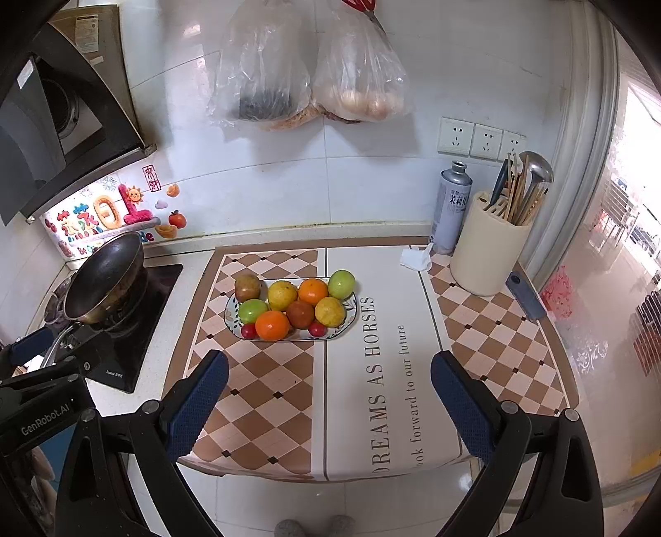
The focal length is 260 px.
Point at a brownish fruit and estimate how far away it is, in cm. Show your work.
Location: (299, 312)
Endpoints: (292, 325), (308, 302)
Size in pixels = √((308 - 292)² + (325 - 302)²) = 28 px
Physical size ≈ 5.2 cm
Distance from the camera = focal length × physical size / size in pixels = 260 × 5.2 / 28 = 48.3 cm
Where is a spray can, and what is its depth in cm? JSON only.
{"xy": [455, 183], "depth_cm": 49.0}
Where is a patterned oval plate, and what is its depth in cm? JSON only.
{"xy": [232, 321], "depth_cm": 50.3}
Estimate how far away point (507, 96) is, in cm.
36.6
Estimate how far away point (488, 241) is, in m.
0.435
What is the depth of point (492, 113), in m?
0.411
